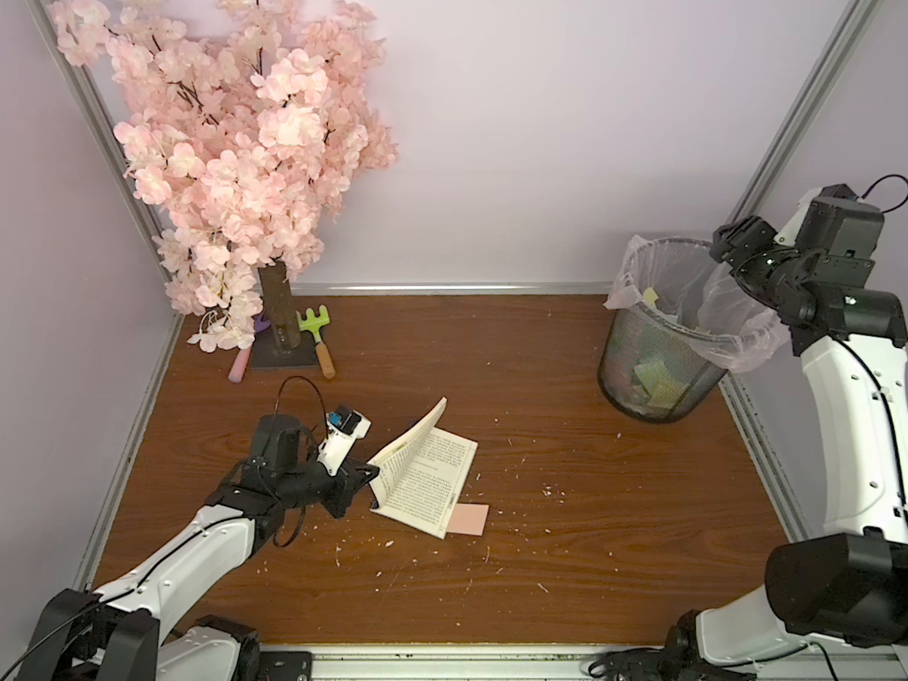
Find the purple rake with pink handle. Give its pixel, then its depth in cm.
(236, 374), 107.4 cm
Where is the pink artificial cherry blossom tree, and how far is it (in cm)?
(250, 140), 66.0 cm
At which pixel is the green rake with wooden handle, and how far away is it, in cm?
(312, 322), 116.4 cm
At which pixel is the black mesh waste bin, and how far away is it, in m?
(654, 370), 0.943 m
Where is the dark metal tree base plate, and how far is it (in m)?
(265, 355), 1.128 m
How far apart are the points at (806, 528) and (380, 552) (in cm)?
73.1
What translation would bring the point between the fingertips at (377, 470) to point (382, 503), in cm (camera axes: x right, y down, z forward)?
0.6, 6.1, 3.5
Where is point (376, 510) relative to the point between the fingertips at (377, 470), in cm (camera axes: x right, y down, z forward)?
-0.4, 7.8, 4.9
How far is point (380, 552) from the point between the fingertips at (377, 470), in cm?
13.6
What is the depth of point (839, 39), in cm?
82.7
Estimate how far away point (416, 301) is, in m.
1.216
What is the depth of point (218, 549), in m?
0.560
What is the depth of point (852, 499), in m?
0.434
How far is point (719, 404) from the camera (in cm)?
104.9
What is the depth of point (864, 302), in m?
0.500
